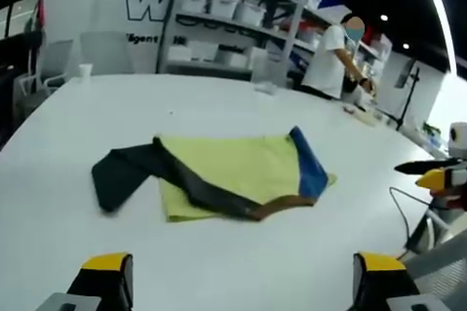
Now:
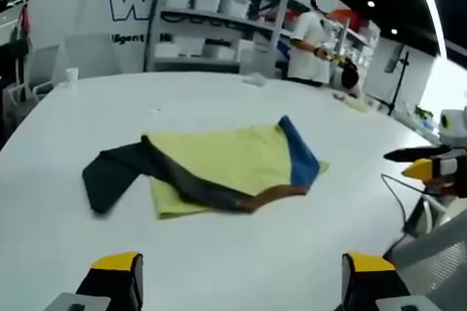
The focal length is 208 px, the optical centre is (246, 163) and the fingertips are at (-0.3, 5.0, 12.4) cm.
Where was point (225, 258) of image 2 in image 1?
[231, 264]
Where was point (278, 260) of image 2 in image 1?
[283, 269]
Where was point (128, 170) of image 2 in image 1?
[138, 170]
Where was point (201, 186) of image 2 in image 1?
[211, 192]
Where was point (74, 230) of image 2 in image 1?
[80, 228]
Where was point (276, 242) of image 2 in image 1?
[282, 251]
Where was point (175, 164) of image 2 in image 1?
[185, 168]
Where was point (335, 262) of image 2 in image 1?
[339, 273]
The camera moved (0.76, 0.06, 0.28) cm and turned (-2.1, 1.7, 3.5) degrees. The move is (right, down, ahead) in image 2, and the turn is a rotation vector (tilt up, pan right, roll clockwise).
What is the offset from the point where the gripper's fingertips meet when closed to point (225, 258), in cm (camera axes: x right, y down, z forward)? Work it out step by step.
In image 1: (231, 264)
Lens distortion: small
With the camera's turn undone = (231, 264) rotated by (2.1, -1.7, -3.5) degrees = (231, 256)
Shift in x = 231 - 225 = 6 px, too small to triangulate
Depth by eye ~ 22.4 cm
Right of the camera ~ -2.5 cm
Down from the camera ~ 11.1 cm
Offset = (right, down, depth) - fingertips = (-2.5, 11.1, 22.4) - (-0.3, 5.0, 12.4) = (-2.2, 6.1, 10.0) cm
Between the fingers? no
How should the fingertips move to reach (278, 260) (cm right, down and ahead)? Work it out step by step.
In image 1: (283, 269)
Lens distortion: too large to triangulate
Depth by eye ~ 23.4 cm
Right of the camera ~ 3.9 cm
Down from the camera ~ 12.0 cm
Offset = (right, down, depth) - fingertips = (3.9, 12.0, 23.4) - (-0.3, 5.0, 12.4) = (4.2, 7.0, 11.0) cm
Between the fingers? no
